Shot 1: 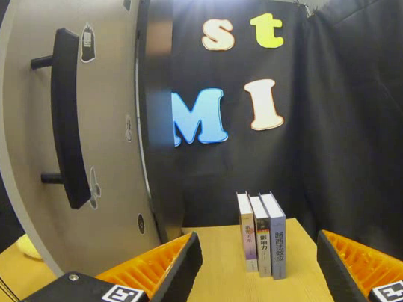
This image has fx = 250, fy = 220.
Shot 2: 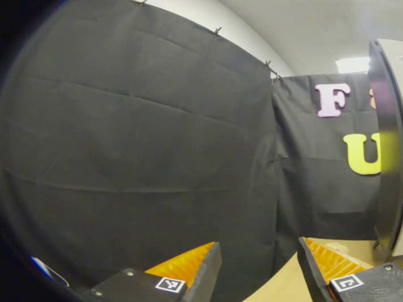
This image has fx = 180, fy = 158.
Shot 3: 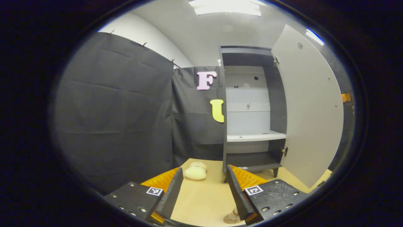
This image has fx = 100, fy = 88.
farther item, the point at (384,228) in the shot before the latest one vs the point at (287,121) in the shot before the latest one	The point at (287,121) in the shot before the latest one
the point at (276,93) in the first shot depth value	127cm
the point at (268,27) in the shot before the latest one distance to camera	188cm
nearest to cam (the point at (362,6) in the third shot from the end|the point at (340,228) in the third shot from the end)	The point at (362,6) in the third shot from the end
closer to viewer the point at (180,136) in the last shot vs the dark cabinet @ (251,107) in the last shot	The dark cabinet @ (251,107) in the last shot
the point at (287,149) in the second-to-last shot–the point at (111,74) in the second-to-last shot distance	125cm
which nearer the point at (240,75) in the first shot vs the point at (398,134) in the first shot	The point at (398,134) in the first shot
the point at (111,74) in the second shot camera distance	62cm
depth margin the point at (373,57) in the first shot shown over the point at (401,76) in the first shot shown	14cm
